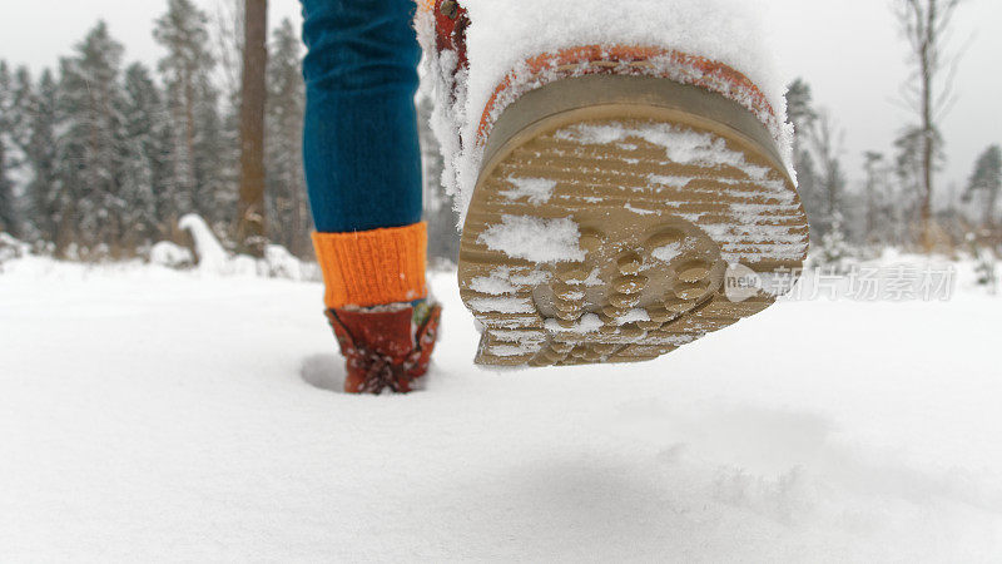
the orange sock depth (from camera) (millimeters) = 691
